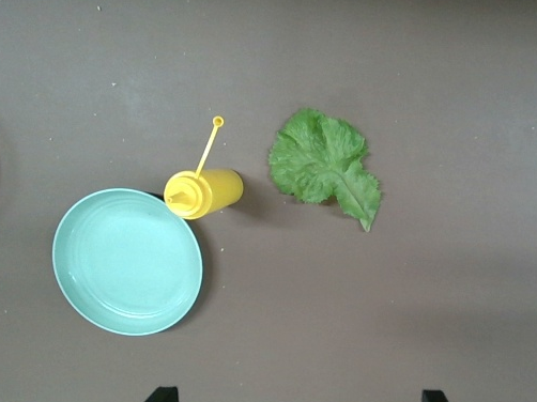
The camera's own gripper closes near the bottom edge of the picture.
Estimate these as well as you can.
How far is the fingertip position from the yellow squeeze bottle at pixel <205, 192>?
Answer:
About 29 centimetres.
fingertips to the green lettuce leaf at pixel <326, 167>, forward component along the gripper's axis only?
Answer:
About 38 centimetres.
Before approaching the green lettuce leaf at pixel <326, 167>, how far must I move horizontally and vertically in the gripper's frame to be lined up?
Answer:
1 centimetre right, 12 centimetres up.
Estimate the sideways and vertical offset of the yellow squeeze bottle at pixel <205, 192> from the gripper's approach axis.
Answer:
11 centimetres left, 9 centimetres up.
